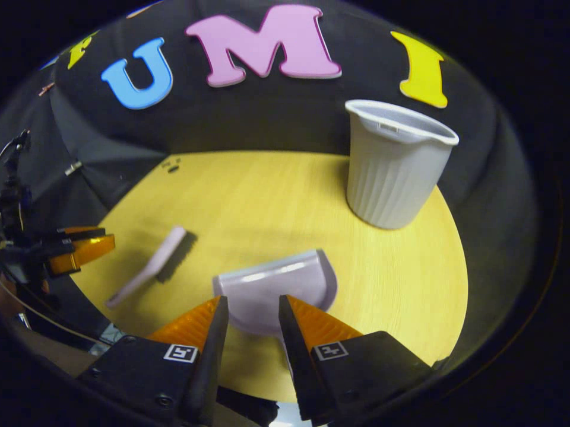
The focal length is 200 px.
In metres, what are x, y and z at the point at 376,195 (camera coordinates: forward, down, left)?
(0.335, -0.039, -0.177)

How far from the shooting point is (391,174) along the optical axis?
284mm

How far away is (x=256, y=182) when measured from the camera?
20.88 inches

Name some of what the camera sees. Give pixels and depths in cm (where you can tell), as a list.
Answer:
- white ribbed garbage bin [392, 172]: 28.1 cm
- broom [154, 263]
- lilac dustpan [279, 284]: 31.2 cm

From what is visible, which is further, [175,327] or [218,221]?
[218,221]

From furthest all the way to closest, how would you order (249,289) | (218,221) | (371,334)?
1. (218,221)
2. (249,289)
3. (371,334)

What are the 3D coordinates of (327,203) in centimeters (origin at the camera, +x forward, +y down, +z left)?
(45.9, -2.9, -10.5)

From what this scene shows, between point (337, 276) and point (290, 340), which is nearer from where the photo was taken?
point (290, 340)

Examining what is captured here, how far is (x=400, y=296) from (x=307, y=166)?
47.4 cm

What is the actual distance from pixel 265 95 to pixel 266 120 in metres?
0.09

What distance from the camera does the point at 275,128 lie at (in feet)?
1.80

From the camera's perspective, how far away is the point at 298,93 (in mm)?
427

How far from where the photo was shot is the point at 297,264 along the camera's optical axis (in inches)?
13.26

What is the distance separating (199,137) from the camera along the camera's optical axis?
59.0 centimetres

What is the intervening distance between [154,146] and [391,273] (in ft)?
3.00

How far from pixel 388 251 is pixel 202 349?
1.266ft

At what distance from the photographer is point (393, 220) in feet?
1.17

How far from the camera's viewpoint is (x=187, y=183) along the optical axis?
561mm
